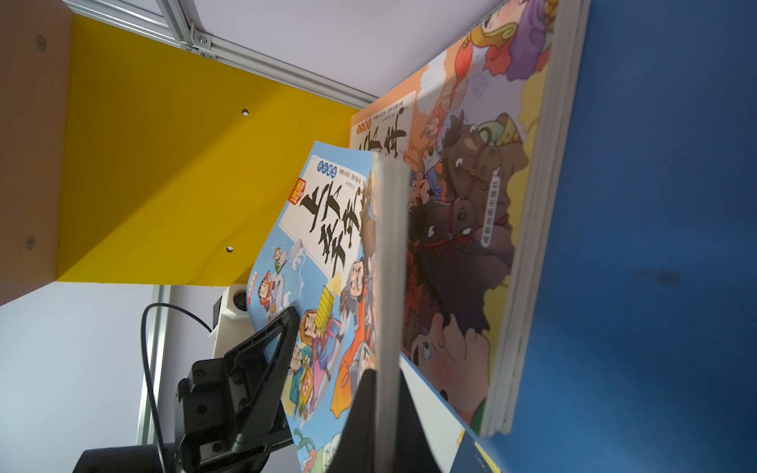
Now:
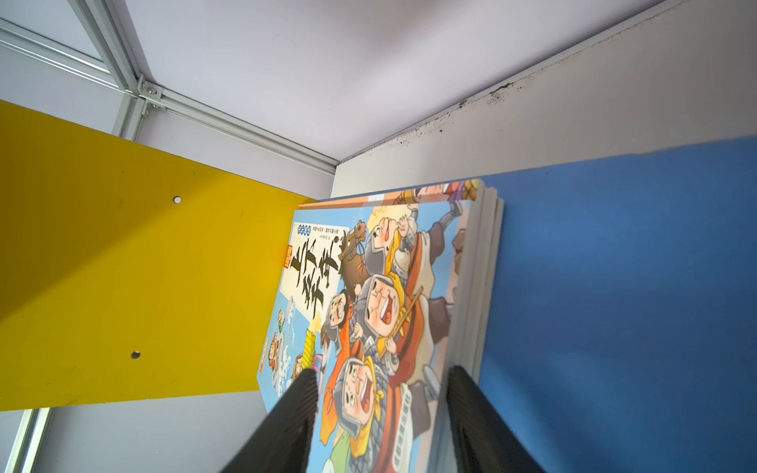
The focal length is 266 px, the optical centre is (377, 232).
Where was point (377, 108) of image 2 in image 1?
[420, 18]
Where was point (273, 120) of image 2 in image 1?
[314, 56]
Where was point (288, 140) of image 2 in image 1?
[328, 79]
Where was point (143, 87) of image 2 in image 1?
[195, 36]
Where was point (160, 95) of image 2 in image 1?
[210, 43]
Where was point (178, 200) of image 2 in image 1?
[245, 113]
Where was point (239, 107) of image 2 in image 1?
[281, 45]
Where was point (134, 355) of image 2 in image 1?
[228, 250]
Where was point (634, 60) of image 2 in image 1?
out of view
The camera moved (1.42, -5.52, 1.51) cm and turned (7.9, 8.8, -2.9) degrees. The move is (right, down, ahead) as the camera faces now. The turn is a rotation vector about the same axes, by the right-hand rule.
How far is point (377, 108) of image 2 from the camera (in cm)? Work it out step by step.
Match in image 1: (420, 18)
Lens distortion: small, but non-square pixels can throw off triangulation
Depth ≈ 43.8 cm
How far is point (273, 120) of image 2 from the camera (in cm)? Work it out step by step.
Match in image 1: (314, 56)
Lens distortion: small, but non-square pixels can throw off triangulation
Depth ≈ 54.9 cm
